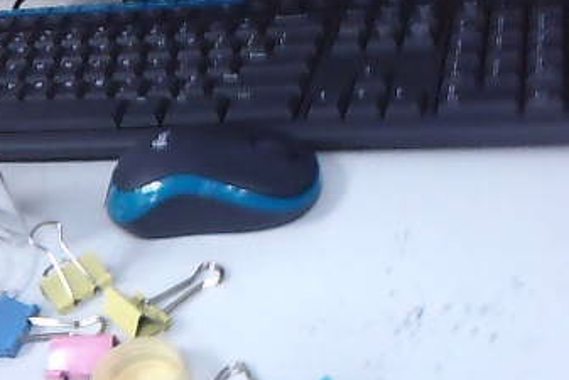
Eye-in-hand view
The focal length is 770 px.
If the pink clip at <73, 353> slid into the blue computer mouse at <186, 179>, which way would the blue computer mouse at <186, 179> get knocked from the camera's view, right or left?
right

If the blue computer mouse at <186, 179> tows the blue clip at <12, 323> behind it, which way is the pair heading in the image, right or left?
right

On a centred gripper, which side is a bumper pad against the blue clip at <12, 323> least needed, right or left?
right

